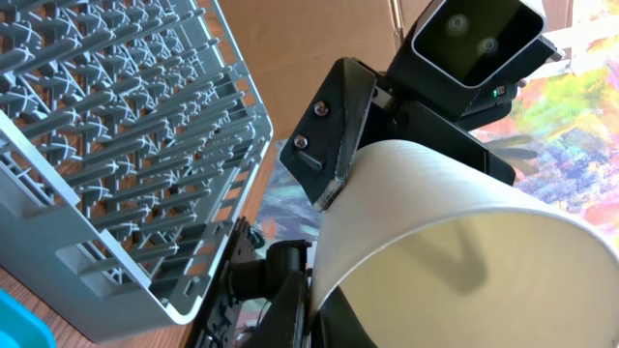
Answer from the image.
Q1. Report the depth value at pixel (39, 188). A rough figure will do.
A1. 23 cm

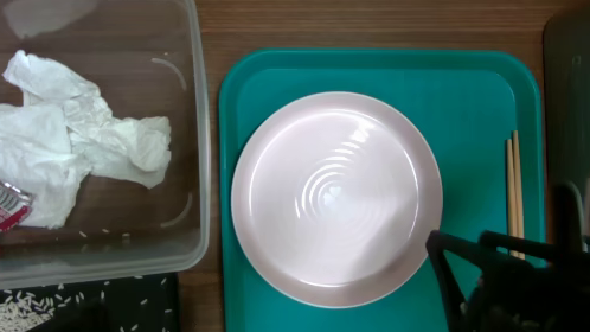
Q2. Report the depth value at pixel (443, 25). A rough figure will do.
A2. 38 cm

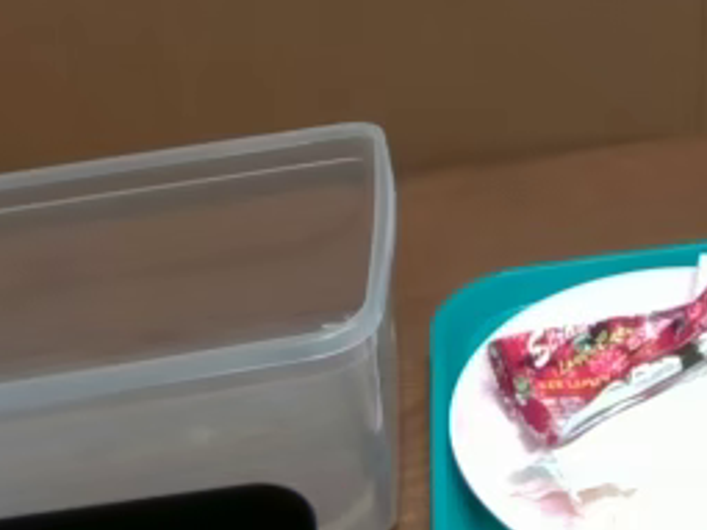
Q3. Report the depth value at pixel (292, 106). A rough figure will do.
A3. 61 cm

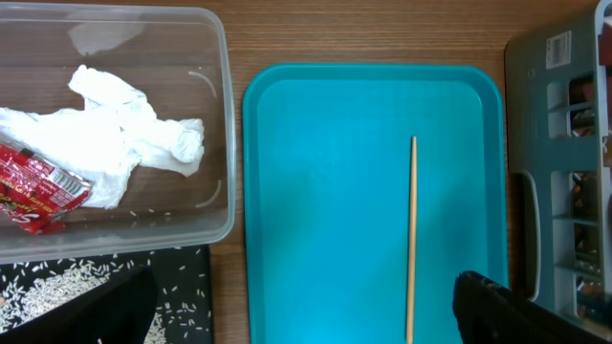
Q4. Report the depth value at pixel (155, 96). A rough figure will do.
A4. 33 cm

